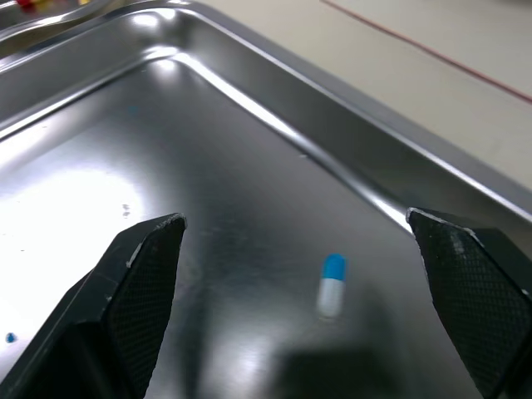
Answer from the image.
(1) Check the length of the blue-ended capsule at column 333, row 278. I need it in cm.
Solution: About 2.4 cm.
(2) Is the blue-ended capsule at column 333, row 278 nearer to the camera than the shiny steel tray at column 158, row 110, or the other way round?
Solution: The blue-ended capsule.
